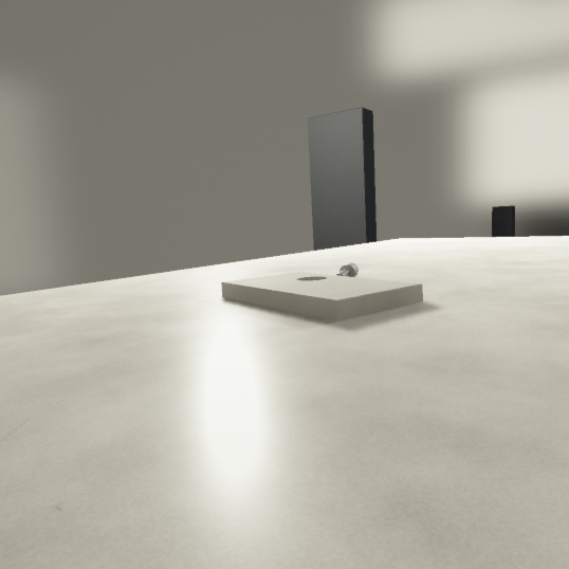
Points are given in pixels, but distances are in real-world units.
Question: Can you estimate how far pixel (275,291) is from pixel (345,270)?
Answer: 10.7 cm

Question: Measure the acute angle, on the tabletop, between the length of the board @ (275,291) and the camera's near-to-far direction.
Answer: 35°

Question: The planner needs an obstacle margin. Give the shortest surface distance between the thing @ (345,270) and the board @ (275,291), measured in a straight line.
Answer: 1.2 cm

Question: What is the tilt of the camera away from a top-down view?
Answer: 82°

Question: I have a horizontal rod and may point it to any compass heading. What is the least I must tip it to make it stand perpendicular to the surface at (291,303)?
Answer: 0°

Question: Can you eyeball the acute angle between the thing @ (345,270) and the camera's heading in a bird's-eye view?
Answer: 19°

